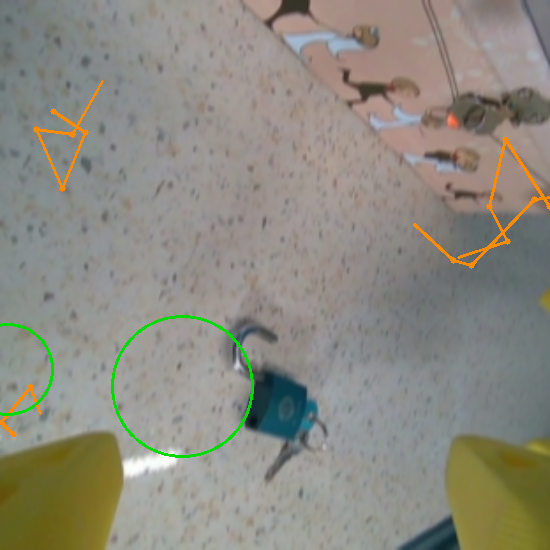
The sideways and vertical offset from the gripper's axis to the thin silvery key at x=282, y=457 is 0.0 cm right and 9.3 cm down.
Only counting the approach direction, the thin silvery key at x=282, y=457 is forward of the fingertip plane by 8.6 cm.
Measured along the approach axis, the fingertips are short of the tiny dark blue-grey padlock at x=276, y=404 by 7.9 cm.
